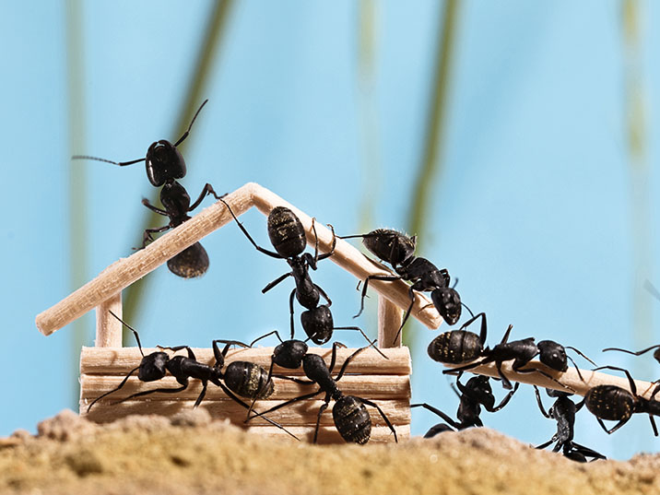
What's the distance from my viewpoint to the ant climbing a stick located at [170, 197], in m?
0.113 m
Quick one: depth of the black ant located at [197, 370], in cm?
9.4 cm
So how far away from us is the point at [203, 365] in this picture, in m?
0.094 m
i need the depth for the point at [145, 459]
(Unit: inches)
2.7 in
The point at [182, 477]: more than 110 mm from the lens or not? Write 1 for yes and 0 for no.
0
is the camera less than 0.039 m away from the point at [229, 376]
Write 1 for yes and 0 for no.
0
